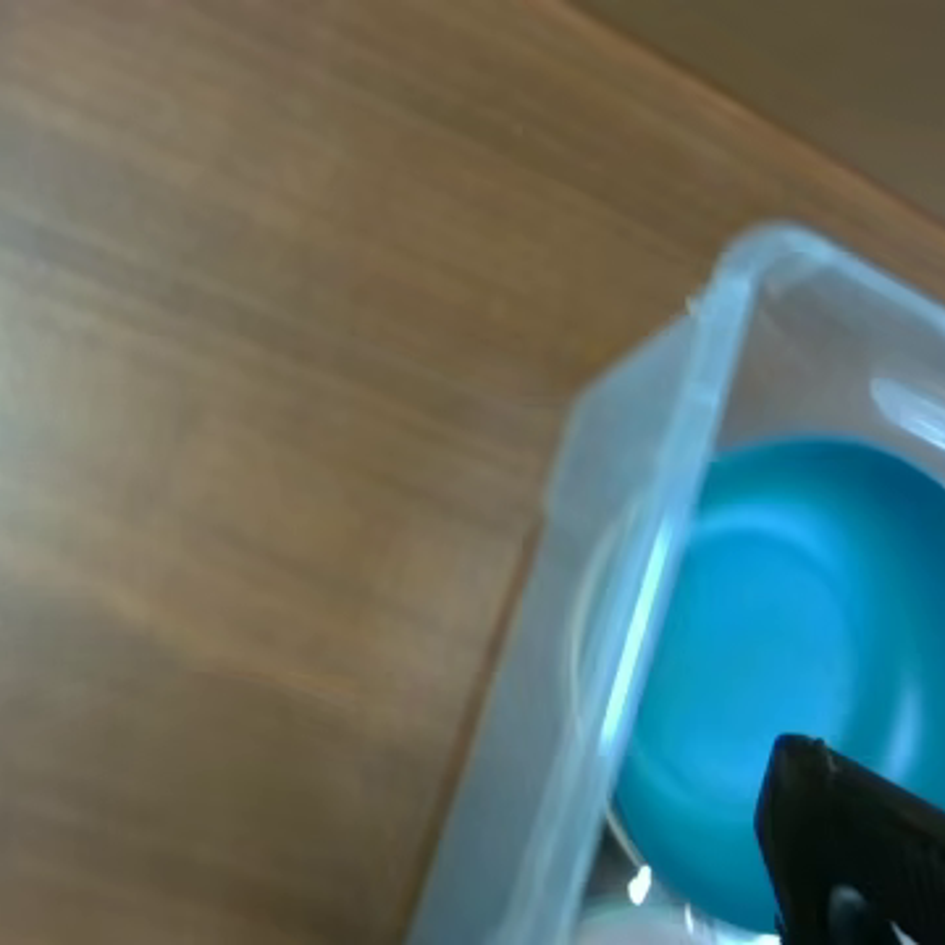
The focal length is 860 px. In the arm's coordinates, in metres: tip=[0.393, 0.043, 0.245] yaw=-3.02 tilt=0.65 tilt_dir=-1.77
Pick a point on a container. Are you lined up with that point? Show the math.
Container: at (807, 350)
Going straight down, the gripper lands at: (206, 651)
Error right in the image ≈ 0.217 m
Error up in the image ≈ 0.116 m
Image right, in the arm's axes = (cos(yaw), sin(yaw)) = (cos(-3.02), sin(-3.02)) = (-0.993, -0.121)
Image up, in the arm's axes = (-sin(yaw), cos(yaw)) = (0.121, -0.993)
Move = error right · image right + error up · image up = 0.217 · (-0.993, -0.121) + 0.116 · (0.121, -0.993) = (-0.201, -0.141) m
Goal = tip + move = (0.393, 0.043) + (-0.201, -0.141) = (0.192, -0.098) m
Distance to move = √((-0.201)² + (-0.141)²) = 0.246 m
Lined up (within 0.02 m)? 0.246 ≥ 0.02, so no
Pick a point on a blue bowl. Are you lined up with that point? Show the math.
Blue bowl: at (841, 639)
Going straight down, the gripper lands at: (206, 651)
Error right in the image ≈ 0.280 m
Error up in the image ≈ 0.004 m
Image right, in the arm's axes = (cos(yaw), sin(yaw)) = (cos(-3.02), sin(-3.02)) = (-0.993, -0.121)
Image up, in the arm's axes = (-sin(yaw), cos(yaw)) = (0.121, -0.993)
Move = error right · image right + error up · image up = 0.280 · (-0.993, -0.121) + 0.004 · (0.121, -0.993) = (-0.278, -0.038) m
Goal = tip + move = (0.393, 0.043) + (-0.278, -0.038) = (0.115, 0.005) m
Distance to move = √((-0.278)² + (-0.038)²) = 0.281 m
Lined up (within 0.02 m)? 0.281 ≥ 0.02, so no
